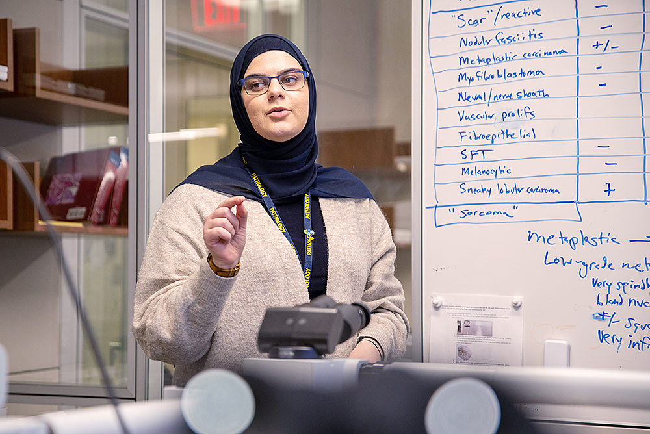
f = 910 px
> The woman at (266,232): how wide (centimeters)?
45.8
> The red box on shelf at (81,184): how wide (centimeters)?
24.6
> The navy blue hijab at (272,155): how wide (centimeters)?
30.8
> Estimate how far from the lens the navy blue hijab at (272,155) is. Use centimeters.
180.7
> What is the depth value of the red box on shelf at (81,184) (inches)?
93.4
